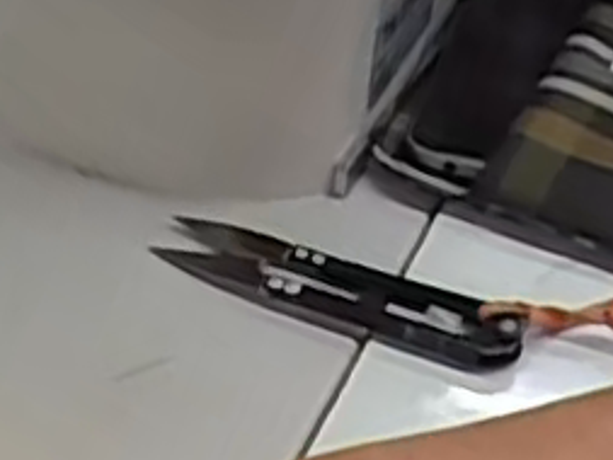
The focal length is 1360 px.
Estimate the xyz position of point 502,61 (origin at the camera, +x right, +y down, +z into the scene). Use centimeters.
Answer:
(6.7, -5.7, 46.7)

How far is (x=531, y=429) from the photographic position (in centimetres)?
26.9

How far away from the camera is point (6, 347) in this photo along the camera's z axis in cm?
35.0

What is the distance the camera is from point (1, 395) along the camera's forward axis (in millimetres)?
344

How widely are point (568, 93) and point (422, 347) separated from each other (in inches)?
4.58

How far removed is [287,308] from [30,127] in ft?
0.346

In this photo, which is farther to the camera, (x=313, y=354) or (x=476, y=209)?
(x=476, y=209)

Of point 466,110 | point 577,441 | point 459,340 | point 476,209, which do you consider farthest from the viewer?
point 466,110

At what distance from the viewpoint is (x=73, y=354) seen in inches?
13.76

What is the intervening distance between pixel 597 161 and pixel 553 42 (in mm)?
80

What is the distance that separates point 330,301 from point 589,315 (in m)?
0.068

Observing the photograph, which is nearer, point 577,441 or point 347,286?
point 577,441

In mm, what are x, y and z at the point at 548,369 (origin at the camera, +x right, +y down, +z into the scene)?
(63, 36, 351)

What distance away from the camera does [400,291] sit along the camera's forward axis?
1.193ft

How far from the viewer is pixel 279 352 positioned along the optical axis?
0.355 m

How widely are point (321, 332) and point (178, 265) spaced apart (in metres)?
0.047

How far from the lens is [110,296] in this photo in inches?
14.36

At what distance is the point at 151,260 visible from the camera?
377 millimetres

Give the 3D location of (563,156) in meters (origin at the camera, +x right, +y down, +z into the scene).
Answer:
(0.076, -0.022, 0.404)

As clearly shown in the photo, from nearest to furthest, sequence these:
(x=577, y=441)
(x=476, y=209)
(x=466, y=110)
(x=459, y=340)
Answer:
(x=577, y=441) < (x=459, y=340) < (x=476, y=209) < (x=466, y=110)

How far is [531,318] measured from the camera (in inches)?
13.86

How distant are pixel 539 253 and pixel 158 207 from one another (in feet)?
0.360

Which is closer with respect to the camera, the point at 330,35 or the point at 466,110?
the point at 330,35
